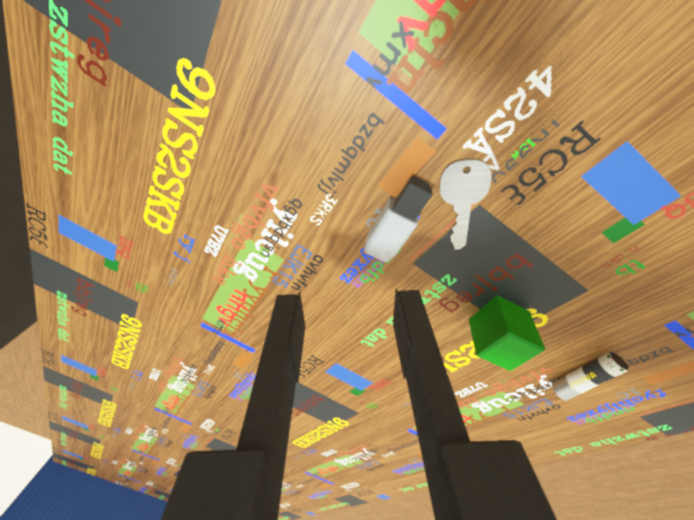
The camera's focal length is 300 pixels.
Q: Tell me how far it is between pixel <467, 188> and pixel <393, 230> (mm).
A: 43 mm
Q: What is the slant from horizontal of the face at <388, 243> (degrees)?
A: 0°
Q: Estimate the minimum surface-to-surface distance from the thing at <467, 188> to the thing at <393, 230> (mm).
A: 6 mm
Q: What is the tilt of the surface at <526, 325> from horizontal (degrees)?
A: 90°
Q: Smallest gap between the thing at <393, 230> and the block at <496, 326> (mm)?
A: 77 mm
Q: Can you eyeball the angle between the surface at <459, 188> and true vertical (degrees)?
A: 90°
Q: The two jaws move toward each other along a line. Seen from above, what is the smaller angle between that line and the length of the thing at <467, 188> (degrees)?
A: 85°
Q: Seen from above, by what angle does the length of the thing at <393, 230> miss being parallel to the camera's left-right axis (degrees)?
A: 66°
